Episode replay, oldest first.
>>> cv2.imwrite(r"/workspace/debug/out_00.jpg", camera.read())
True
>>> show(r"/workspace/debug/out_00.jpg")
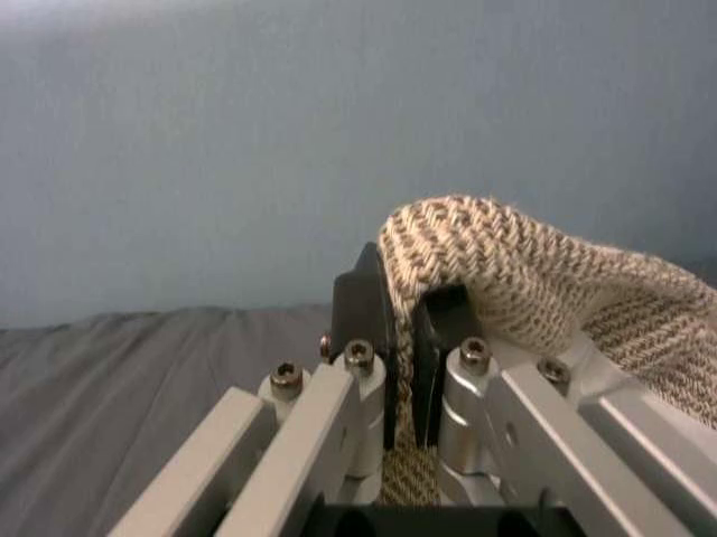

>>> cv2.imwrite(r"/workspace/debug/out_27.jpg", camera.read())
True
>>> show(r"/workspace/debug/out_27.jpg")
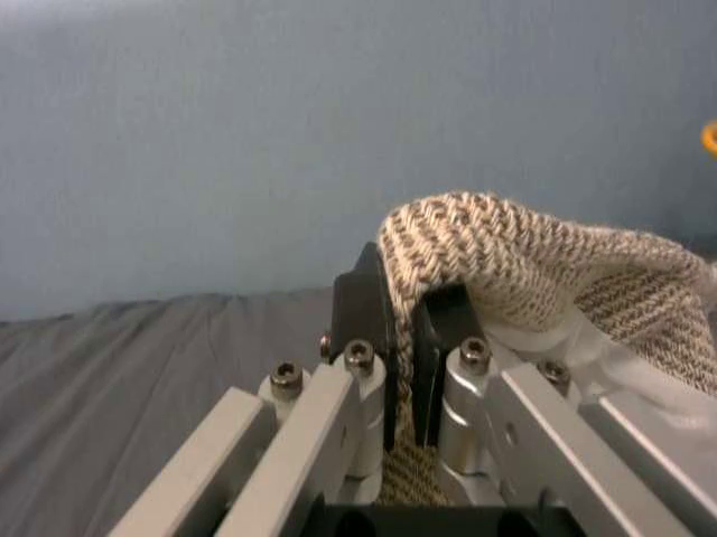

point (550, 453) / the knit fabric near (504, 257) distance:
58 mm
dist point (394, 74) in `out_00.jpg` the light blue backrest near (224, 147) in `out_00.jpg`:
244 mm
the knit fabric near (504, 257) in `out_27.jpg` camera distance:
114 mm
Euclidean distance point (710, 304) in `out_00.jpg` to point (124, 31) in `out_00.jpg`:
578 mm
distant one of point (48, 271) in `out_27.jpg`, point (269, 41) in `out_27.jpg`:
point (48, 271) in `out_27.jpg`
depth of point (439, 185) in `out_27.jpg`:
549 mm
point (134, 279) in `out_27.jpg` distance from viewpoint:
593 mm
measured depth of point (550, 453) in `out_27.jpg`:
64 mm
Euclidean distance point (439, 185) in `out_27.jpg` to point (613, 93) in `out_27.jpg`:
253 mm
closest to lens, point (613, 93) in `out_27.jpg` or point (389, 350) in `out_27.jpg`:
point (389, 350) in `out_27.jpg`
